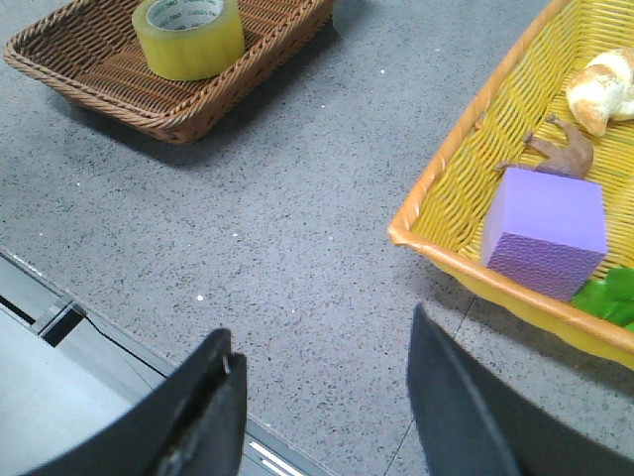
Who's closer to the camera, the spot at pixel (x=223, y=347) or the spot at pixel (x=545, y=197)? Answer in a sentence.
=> The spot at pixel (x=223, y=347) and the spot at pixel (x=545, y=197) differ in depth, and the closer of them is the spot at pixel (x=223, y=347).
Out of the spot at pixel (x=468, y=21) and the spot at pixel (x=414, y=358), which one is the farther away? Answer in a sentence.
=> In this photo, of the spot at pixel (x=468, y=21) and the spot at pixel (x=414, y=358), the more distant one is the spot at pixel (x=468, y=21).
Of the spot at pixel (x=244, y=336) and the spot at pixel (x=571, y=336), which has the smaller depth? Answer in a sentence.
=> For the spot at pixel (x=244, y=336) versus the spot at pixel (x=571, y=336), closer to the camera is the spot at pixel (x=571, y=336).
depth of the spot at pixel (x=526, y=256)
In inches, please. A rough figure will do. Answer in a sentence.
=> Along the camera's viewing axis, the spot at pixel (x=526, y=256) is 12 inches out.
